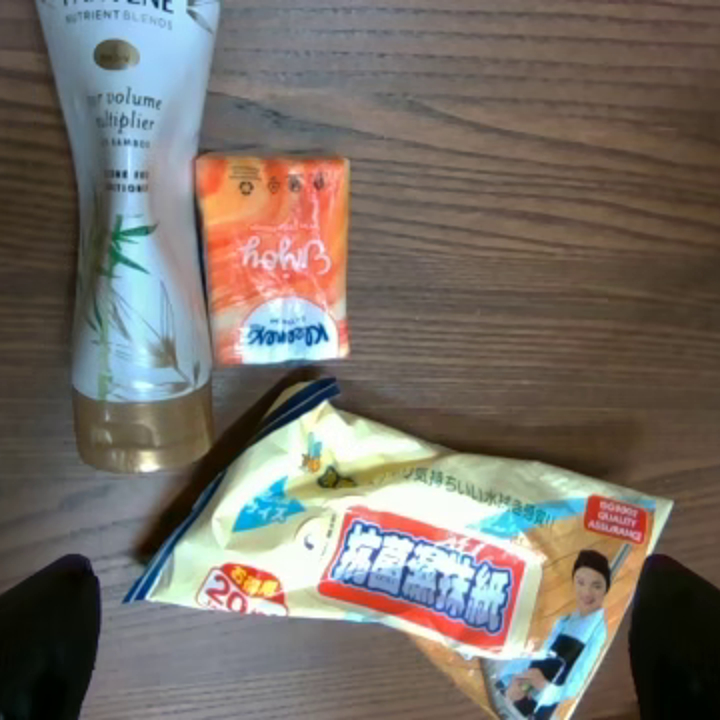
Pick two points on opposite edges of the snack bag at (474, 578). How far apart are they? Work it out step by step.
True size ≈ 18.8 cm
Edges: (213, 485), (616, 629)
Size in the image = sqrt((616 - 213)^2 + (629 - 485)^2) = 428 px
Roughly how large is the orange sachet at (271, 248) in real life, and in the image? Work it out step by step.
True size ≈ 7.3 cm
Edges: (271, 158), (271, 362)
Size in the image = 362 - 158 = 204 px
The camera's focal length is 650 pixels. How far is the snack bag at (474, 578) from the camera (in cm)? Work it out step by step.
Depth = focal length * true size / size in the image = 650 * 18.8 / 428 = 28.6 cm
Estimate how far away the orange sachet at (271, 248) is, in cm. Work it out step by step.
Depth = focal length * true size / size in the image = 650 * 7.3 / 204 = 23.3 cm
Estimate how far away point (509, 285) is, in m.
0.28
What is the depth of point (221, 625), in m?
0.32
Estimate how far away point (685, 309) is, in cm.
31.1
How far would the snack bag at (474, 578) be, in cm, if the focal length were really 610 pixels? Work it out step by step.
Depth = focal length * true size / size in the image = 610 * 18.8 / 428 = 26.8 cm
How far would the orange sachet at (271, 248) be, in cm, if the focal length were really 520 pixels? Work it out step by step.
Depth = focal length * true size / size in the image = 520 * 7.3 / 204 = 18.6 cm
